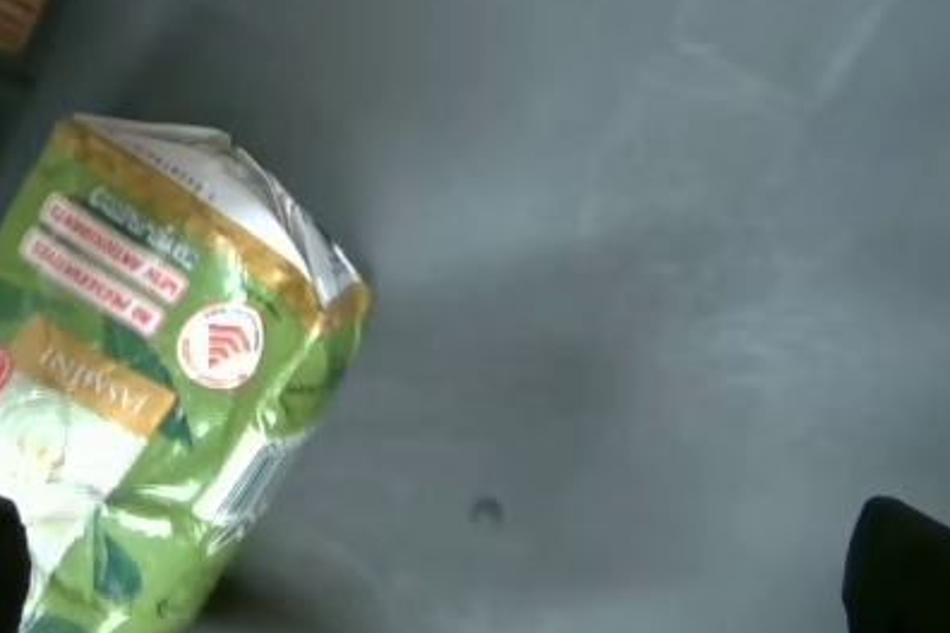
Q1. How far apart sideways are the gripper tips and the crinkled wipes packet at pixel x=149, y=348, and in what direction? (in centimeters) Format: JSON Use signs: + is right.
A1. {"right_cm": -4.1}

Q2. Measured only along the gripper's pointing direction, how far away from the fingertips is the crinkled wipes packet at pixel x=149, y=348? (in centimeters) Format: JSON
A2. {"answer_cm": 3.0}

